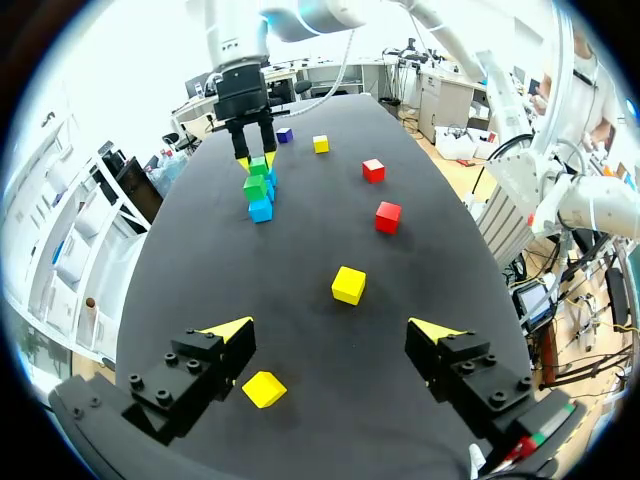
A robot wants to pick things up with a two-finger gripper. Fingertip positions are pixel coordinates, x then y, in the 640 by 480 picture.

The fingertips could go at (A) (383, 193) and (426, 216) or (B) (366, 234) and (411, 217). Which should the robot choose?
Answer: B

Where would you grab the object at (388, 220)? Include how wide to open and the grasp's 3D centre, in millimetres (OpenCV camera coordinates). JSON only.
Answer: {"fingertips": [[371, 216], [404, 227]], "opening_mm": 53, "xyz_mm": [86, -34, 302]}

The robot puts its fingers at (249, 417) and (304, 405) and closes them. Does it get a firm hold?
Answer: No

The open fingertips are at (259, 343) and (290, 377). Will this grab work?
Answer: No

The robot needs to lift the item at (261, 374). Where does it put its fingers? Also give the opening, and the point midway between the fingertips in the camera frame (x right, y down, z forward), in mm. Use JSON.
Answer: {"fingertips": [[252, 372], [285, 406]], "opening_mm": 55, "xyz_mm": [-68, 160, 186]}

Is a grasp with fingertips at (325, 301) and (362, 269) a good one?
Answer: Yes

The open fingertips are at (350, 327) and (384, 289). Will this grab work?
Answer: No

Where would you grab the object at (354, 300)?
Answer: [[329, 282], [370, 296]]

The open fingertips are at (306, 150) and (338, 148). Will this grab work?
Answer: Yes

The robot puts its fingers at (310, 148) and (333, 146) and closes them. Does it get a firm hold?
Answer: Yes

